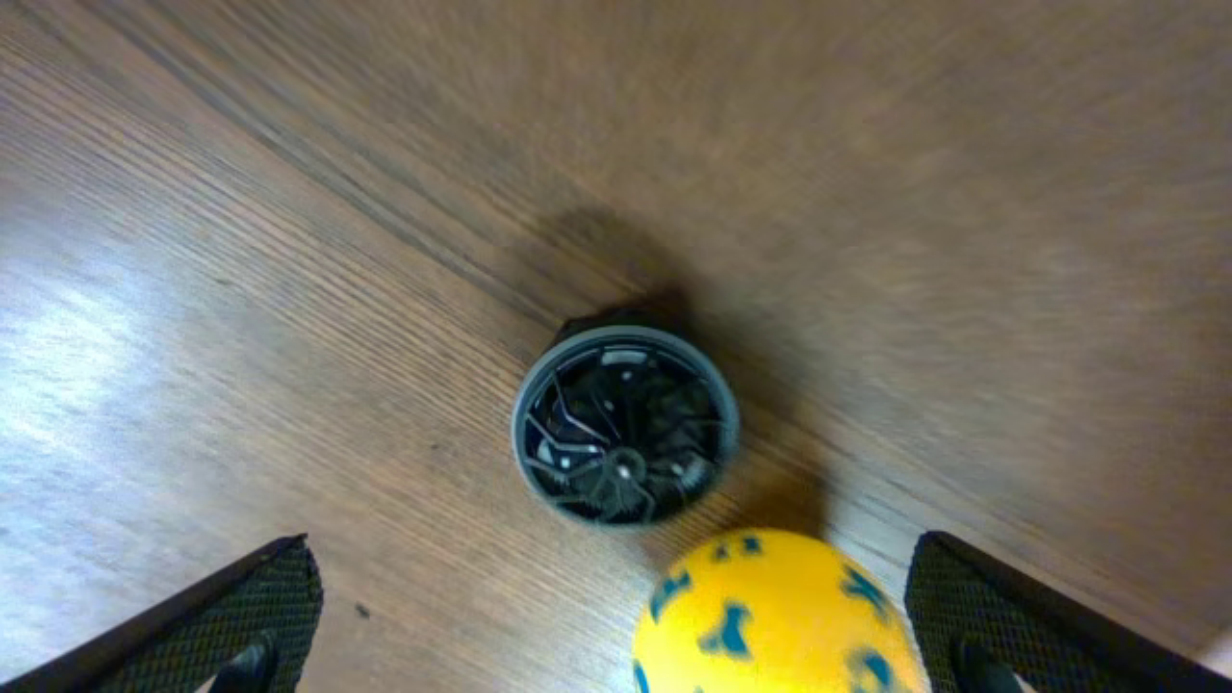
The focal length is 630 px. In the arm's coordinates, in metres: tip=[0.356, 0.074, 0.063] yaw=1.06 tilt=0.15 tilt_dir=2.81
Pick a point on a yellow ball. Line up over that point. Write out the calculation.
Yellow ball: pixel (772, 618)
Going straight down, the gripper lands at: (619, 439)
Offset right in the image ≈ 0.032 m
Offset up in the image ≈ -0.033 m
Image right, in the arm's axes = (cos(yaw), sin(yaw)) = (cos(1.06), sin(1.06)) = (0.489, 0.872)
Image up, in the arm's axes = (-sin(yaw), cos(yaw)) = (-0.872, 0.489)
Move = offset right · image right + offset up · image up = 0.032 · (0.489, 0.872) + (-0.033) · (-0.872, 0.489) = (0.044, 0.012) m
New position = tip + move = (0.356, 0.074) + (0.044, 0.012) = (0.400, 0.086) m
Length of the move = √(0.044² + 0.012²) = 0.046 m
Lined up before moving (within 0.02 m)? 0.046 ≥ 0.02, so no
